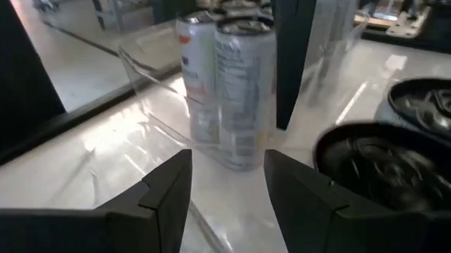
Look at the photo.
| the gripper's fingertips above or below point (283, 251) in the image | above |
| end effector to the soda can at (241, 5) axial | 8 in |
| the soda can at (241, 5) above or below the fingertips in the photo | above |
